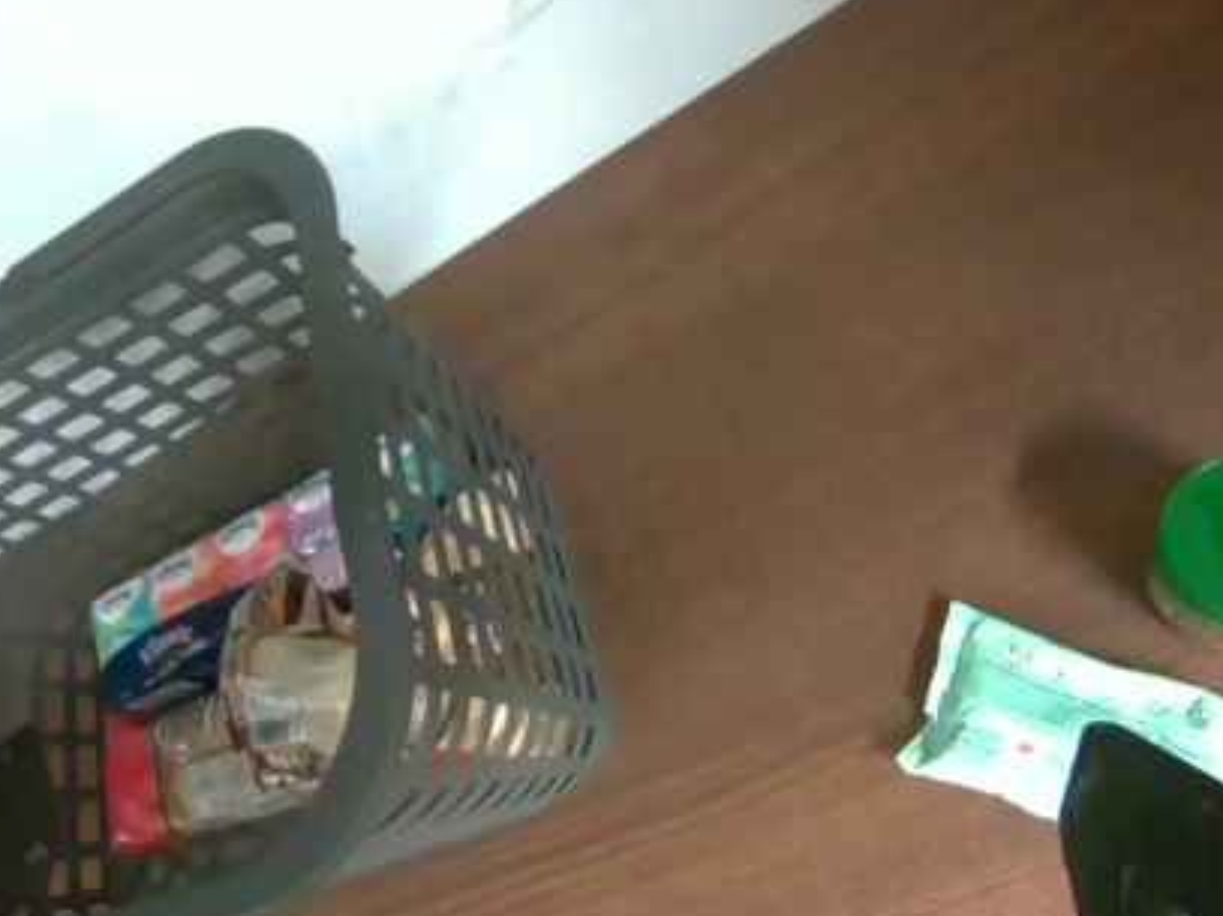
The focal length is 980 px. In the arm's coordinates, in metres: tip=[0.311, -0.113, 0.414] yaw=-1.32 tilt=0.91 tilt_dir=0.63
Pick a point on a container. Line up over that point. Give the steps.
Container: at (338, 271)
Spot straight below the gripper: (962, 810)
Gap right in the picture ≈ -0.165 m
Gap up in the picture ≈ 0.181 m
Picture right, in the arm's axes = (cos(yaw), sin(yaw)) = (cos(-1.32), sin(-1.32)) = (0.248, -0.969)
Picture up, in the arm's axes = (-sin(yaw), cos(yaw)) = (0.969, 0.248)
Move = gap right × picture right + gap up × picture up = -0.165 × (0.248, -0.969) + 0.181 × (0.969, 0.248) = (0.134, 0.205) m
New position = tip + move = (0.311, -0.113) + (0.134, 0.205) = (0.445, 0.092) m
Distance to move = √(0.134² + 0.205²) = 0.245 m
Lined up before the move (within 0.02 m)? 0.245 ≥ 0.02, so no
